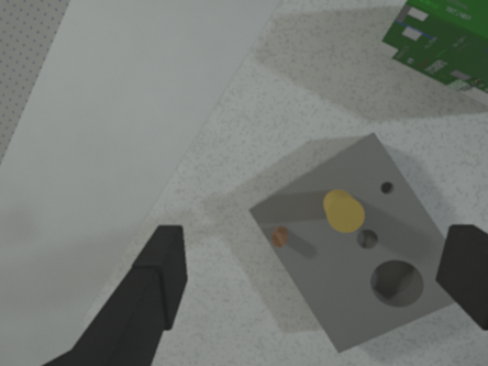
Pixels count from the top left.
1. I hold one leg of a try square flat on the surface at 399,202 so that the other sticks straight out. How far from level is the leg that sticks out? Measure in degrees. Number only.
90
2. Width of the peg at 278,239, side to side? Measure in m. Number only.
0.01
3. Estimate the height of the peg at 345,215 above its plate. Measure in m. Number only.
0.03
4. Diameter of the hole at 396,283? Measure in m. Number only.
0.03
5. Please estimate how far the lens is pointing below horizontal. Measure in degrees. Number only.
75
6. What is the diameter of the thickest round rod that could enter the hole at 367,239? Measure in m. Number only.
0.01
